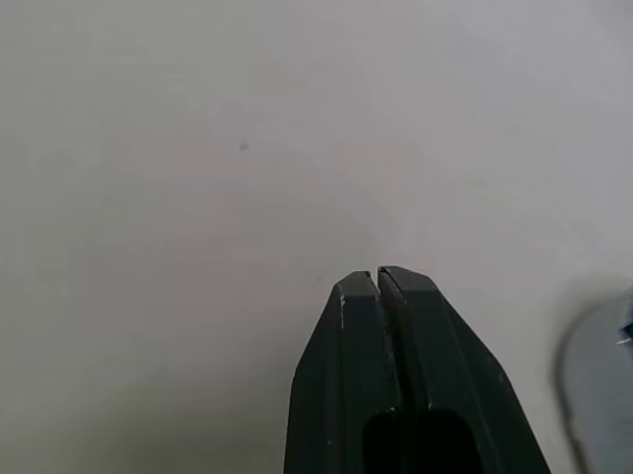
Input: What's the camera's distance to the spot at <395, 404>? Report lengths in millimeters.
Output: 61mm.
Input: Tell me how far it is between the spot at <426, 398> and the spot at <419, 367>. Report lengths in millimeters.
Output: 5mm.
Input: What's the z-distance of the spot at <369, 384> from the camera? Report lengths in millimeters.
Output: 64mm.
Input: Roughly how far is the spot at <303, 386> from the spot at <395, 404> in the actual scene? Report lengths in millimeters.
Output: 13mm.
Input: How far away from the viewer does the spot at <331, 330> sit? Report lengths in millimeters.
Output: 75mm.
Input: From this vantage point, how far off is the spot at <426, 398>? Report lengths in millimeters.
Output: 61mm.
